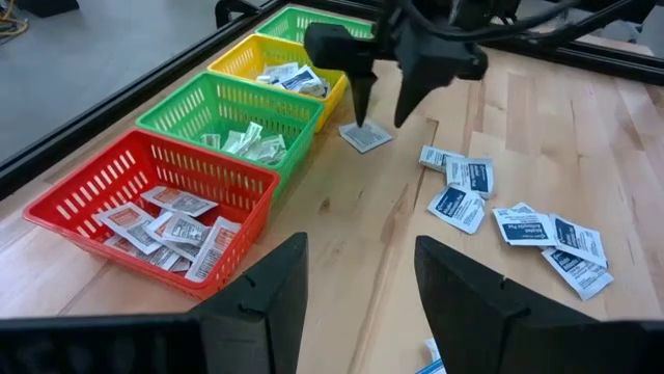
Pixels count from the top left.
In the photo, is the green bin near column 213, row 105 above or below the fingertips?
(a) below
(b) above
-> (b) above
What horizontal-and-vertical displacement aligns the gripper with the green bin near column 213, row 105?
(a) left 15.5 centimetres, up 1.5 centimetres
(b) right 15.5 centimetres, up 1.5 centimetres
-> (a) left 15.5 centimetres, up 1.5 centimetres
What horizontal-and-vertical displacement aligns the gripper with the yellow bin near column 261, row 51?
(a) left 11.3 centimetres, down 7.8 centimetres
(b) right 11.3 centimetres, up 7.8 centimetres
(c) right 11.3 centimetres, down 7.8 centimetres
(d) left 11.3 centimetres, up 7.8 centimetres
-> (d) left 11.3 centimetres, up 7.8 centimetres
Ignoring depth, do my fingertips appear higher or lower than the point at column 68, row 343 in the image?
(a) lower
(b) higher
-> (b) higher
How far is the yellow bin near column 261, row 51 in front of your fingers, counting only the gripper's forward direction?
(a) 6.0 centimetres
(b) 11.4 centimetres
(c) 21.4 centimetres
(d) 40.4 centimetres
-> (d) 40.4 centimetres
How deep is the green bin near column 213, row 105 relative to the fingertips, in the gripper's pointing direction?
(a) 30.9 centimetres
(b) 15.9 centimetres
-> (a) 30.9 centimetres
